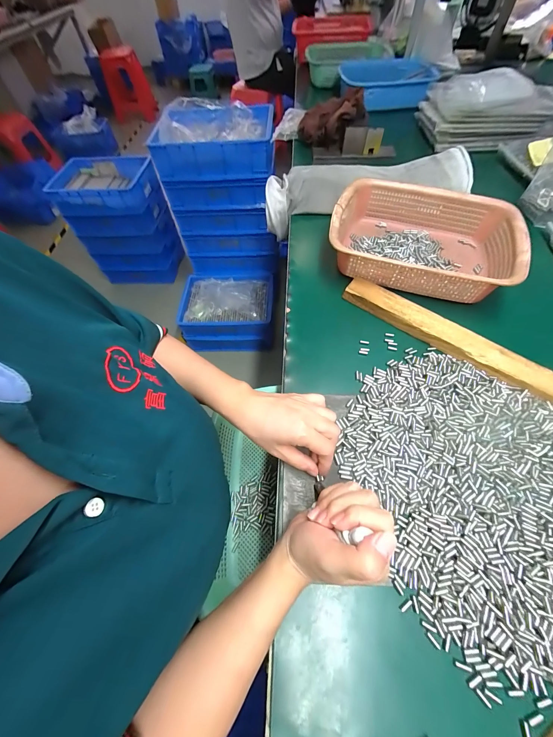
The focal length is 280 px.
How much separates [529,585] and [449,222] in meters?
0.56

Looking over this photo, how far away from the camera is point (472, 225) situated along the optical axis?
512 millimetres

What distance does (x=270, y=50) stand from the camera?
5.373 ft

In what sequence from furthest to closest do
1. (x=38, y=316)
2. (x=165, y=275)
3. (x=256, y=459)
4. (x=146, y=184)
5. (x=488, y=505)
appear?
(x=165, y=275) > (x=146, y=184) > (x=256, y=459) > (x=488, y=505) > (x=38, y=316)

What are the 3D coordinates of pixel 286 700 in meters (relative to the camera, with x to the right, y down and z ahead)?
(0.008, 0.282, 0.235)

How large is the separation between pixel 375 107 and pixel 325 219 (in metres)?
0.59

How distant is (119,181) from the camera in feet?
4.34

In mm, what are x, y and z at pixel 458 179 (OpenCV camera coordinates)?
(384, -399, 586)

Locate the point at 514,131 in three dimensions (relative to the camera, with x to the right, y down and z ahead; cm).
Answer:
(58.7, -58.5, 68.4)

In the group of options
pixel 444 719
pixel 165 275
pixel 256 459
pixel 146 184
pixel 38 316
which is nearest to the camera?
pixel 38 316

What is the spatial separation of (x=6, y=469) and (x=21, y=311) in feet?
0.35

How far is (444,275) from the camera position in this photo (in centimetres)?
40.9

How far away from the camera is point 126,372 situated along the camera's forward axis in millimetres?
232

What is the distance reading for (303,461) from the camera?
0.31 meters

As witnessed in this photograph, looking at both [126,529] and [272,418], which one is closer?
[126,529]

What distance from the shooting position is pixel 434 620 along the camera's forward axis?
0.845ft

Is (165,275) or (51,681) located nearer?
(51,681)

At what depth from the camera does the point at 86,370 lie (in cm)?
20.5

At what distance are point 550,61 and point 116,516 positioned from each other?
1.85 m

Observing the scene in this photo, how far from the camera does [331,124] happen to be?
683 millimetres

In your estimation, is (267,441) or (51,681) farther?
(267,441)

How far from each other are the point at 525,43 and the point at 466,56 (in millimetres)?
203

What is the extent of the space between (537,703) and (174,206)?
1.34m
